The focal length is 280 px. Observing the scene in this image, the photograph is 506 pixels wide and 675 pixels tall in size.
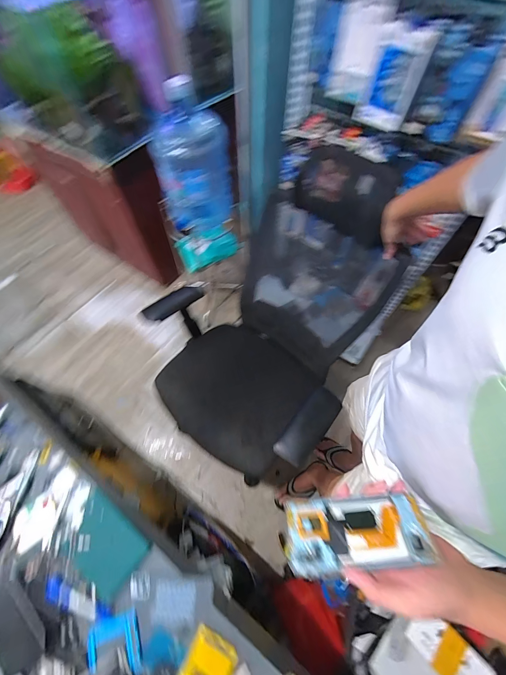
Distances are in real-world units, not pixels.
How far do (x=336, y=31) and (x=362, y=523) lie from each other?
48.19 inches

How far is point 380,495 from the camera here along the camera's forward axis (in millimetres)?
353

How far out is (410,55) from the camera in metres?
0.72

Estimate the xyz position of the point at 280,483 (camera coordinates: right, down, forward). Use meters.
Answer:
(0.120, 0.637, 1.216)

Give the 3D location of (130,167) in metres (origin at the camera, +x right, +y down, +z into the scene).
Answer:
(-0.501, -0.694, 1.164)

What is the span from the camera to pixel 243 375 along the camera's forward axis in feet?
3.58

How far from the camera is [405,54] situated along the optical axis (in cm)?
72.7

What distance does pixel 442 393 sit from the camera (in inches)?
11.26

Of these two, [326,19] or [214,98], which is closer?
[326,19]

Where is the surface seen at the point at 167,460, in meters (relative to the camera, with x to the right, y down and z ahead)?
(-0.387, 0.556, 1.261)

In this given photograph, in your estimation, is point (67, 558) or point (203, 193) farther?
point (203, 193)

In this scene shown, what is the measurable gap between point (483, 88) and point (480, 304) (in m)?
0.83

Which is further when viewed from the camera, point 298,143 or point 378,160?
point 298,143

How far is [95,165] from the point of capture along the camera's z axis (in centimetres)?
114.3

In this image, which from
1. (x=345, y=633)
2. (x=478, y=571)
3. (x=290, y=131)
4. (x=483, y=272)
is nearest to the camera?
(x=483, y=272)

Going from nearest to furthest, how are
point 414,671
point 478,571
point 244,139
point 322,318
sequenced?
point 478,571
point 414,671
point 244,139
point 322,318

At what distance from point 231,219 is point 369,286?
73.4 cm

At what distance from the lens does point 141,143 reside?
3.868 ft

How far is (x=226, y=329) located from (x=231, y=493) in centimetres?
69.8

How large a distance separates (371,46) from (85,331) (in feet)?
5.70

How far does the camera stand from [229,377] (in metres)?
1.08

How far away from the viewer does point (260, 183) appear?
143.3 centimetres

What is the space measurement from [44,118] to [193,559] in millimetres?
1846
